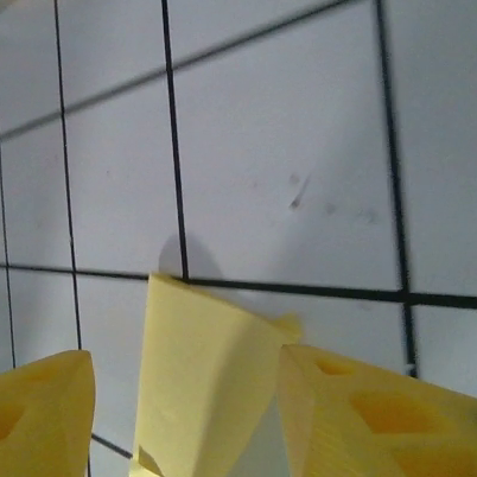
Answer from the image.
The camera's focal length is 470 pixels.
Which side of the fingers is the paper at <197, 373> on, and how far over?
Answer: Right 0.9 cm
Advance the TCP 20 cm along its approach direction: would it remain short of the paper at <197, 373>?
A. Yes
B. No
Answer: B
wrist cam says up or down from the tool axis for the paper at <197, 373>?
A. up
B. down
Answer: B
